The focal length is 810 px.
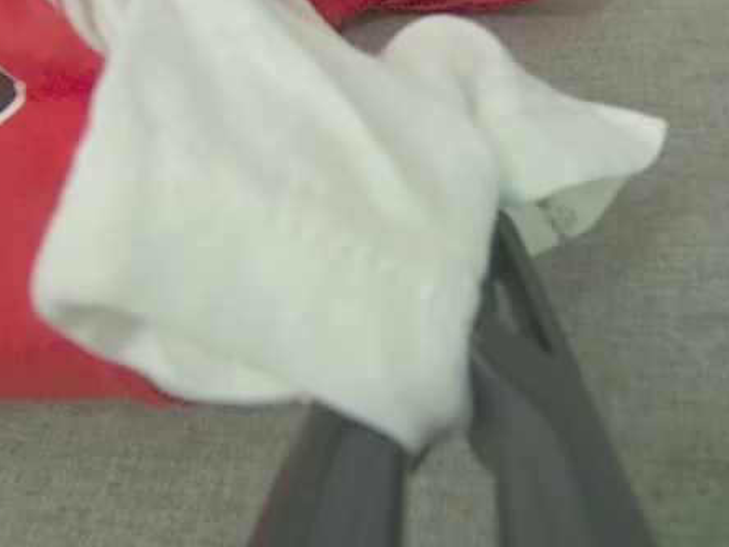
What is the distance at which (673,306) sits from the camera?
0.504 feet

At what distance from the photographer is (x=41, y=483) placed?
166 millimetres

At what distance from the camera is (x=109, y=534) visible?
158 mm

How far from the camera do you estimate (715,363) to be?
14.6 cm

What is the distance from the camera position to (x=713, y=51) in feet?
0.606

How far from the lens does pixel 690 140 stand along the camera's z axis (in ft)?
0.565

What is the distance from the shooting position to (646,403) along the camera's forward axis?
0.146 m

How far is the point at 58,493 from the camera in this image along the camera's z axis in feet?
0.539

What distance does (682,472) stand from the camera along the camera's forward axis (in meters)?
0.139
